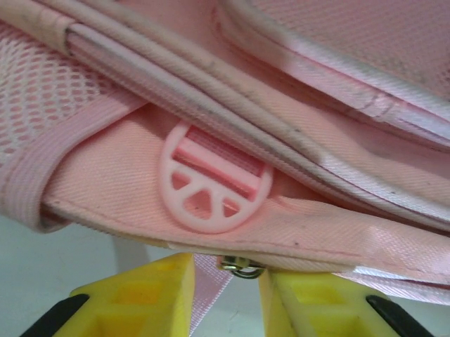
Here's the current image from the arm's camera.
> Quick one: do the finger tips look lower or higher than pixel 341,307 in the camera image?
higher
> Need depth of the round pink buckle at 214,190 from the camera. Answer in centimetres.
around 7.6 cm
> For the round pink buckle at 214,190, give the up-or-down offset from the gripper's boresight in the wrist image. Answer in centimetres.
up 3.2 cm
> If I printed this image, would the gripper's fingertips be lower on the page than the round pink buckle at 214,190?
yes
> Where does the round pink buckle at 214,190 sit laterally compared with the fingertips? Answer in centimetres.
left 0.4 cm
